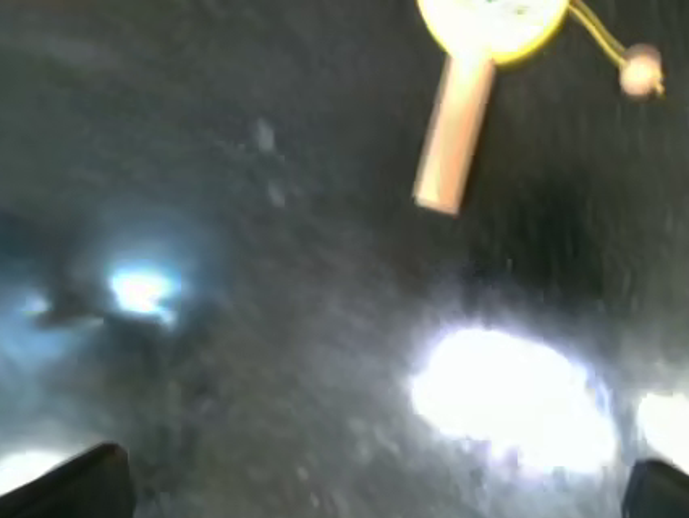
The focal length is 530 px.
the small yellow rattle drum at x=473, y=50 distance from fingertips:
0.13 m
